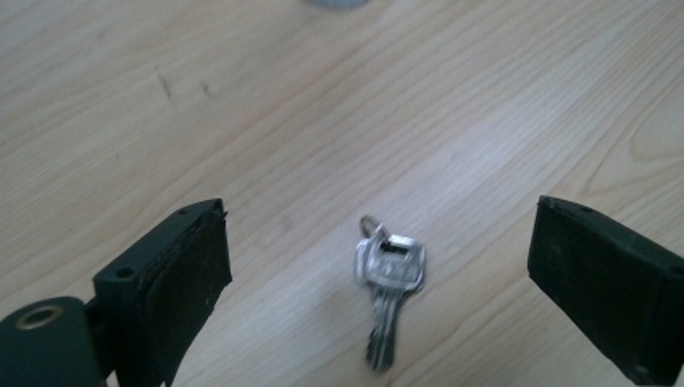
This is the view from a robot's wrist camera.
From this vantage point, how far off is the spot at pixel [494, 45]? 18.3 centimetres.
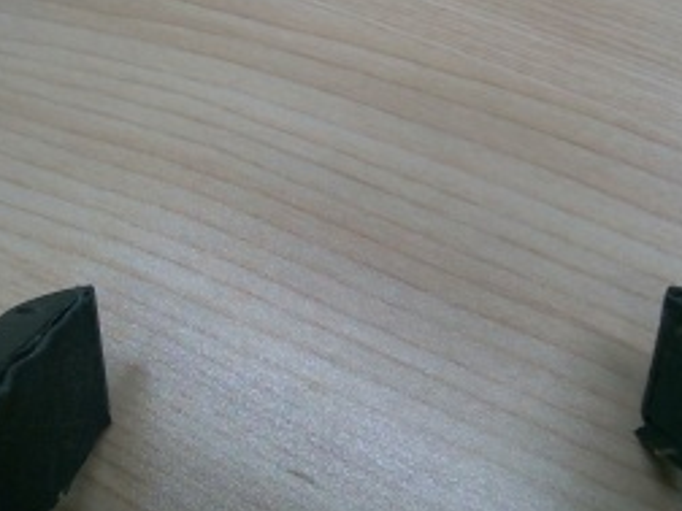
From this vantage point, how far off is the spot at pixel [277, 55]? 13.5 centimetres.
